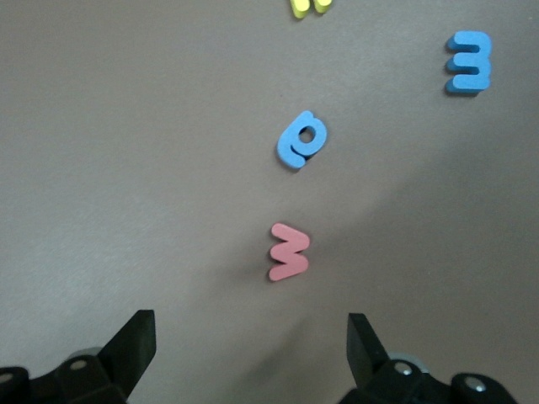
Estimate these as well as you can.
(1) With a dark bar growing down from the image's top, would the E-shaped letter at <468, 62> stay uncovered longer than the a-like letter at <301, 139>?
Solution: No.
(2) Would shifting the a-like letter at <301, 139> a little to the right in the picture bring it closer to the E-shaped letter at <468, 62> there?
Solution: Yes.
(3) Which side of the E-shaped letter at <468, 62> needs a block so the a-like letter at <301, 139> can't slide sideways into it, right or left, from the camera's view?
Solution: Left.
